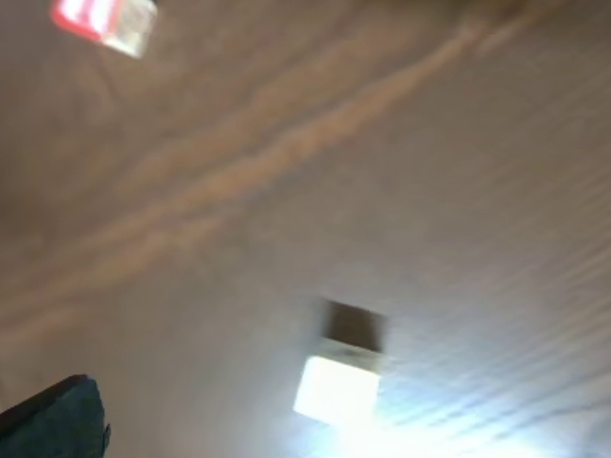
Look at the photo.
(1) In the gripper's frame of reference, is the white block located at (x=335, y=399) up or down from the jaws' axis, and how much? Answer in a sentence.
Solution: Go 0.11m down.
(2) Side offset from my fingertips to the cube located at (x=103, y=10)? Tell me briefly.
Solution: 0.12m left, more or less.
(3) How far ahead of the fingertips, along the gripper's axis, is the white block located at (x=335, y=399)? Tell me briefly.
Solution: The white block located at (x=335, y=399): 0.12m.
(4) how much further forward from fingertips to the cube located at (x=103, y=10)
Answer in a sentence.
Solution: That'd be 0.19m.
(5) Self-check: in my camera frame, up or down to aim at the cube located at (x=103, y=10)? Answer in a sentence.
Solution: Move the hand up.
